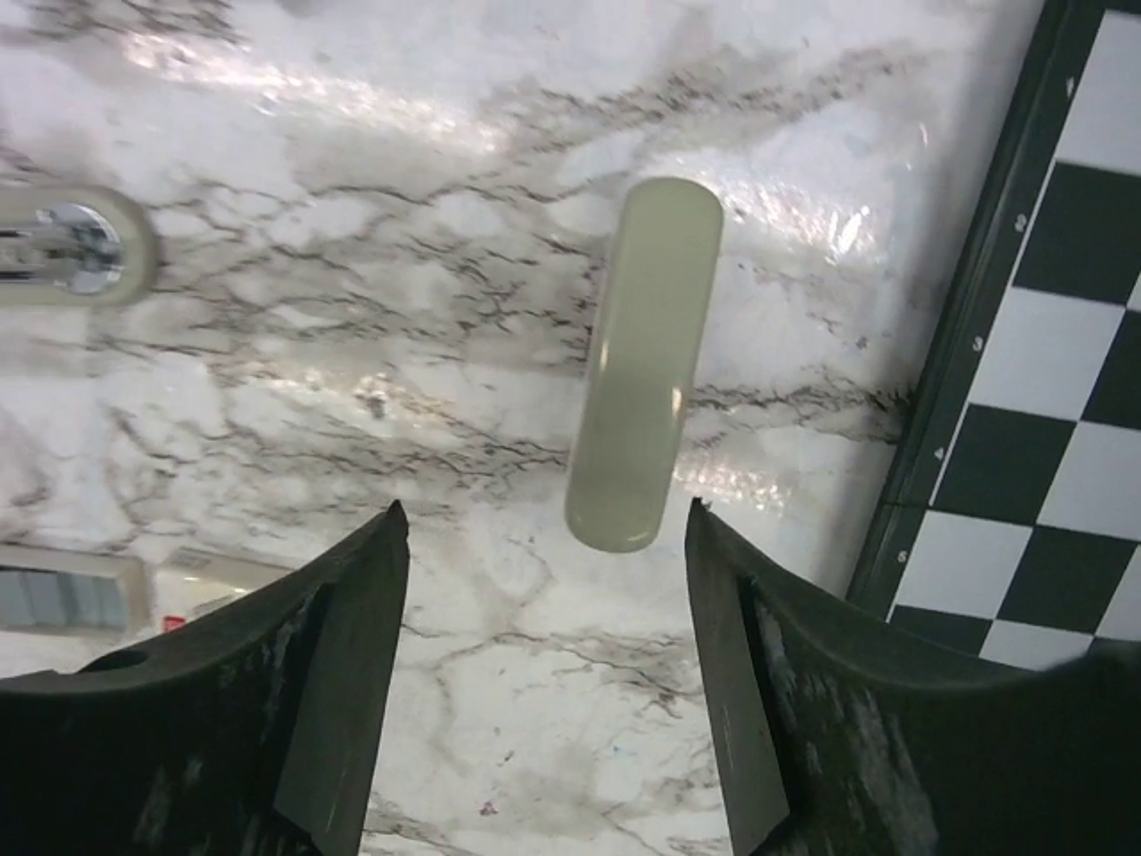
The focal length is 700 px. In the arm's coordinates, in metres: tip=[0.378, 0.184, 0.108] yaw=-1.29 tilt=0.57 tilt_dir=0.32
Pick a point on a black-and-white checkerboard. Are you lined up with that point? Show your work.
Black-and-white checkerboard: at (1011, 557)
Going straight down, the gripper lands at: (563, 405)
Offset right in the picture: about 0.149 m
Offset up in the picture: about -0.047 m
Picture right, in the arm's axes = (cos(yaw), sin(yaw)) = (cos(-1.29), sin(-1.29)) = (0.277, -0.961)
Picture up, in the arm's axes = (-sin(yaw), cos(yaw)) = (0.961, 0.277)
Move = offset right * picture right + offset up * picture up = 0.149 * (0.277, -0.961) + (-0.047) * (0.961, 0.277) = (-0.004, -0.156) m
New position = tip + move = (0.378, 0.184) + (-0.004, -0.156) = (0.374, 0.028) m
Length of the move = sqrt((-0.004)^2 + (-0.156)^2) = 0.156 m
Lined up (within 0.02 m)? 0.156 >= 0.02, so no
